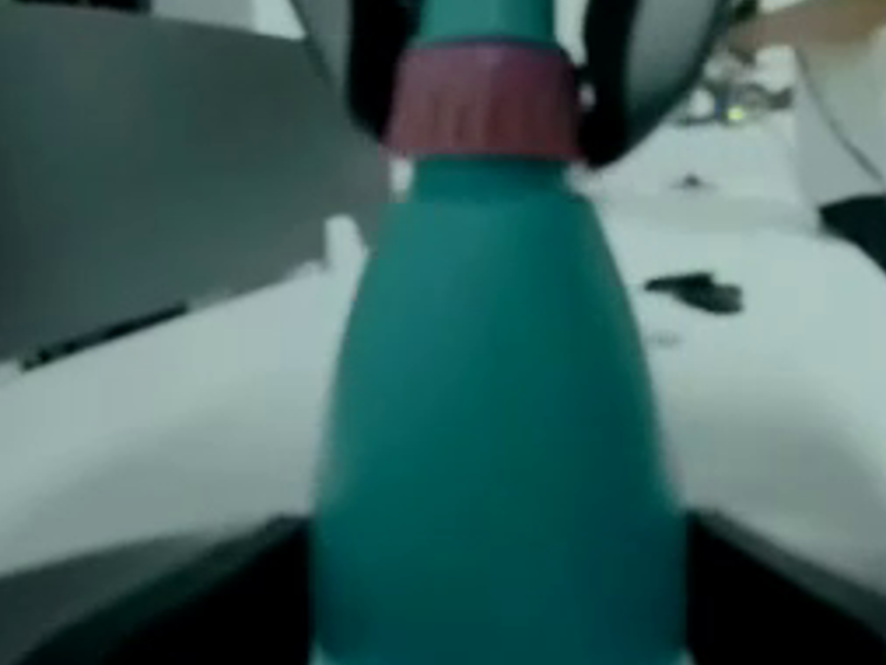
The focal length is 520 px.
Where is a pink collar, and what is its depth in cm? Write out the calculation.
Pixel: (485, 103)
Edges: (393, 101), (576, 101)
Span in pixels = 576 - 393 = 183 px
Physical span ≈ 2.6 cm
Depth = focal length × physical span / span in pixels = 520 × 2.6 / 183 = 7.4 cm
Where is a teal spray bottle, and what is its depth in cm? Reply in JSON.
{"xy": [492, 449], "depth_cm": 6.4}
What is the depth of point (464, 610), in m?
0.07
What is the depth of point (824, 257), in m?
0.58
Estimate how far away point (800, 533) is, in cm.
16.4
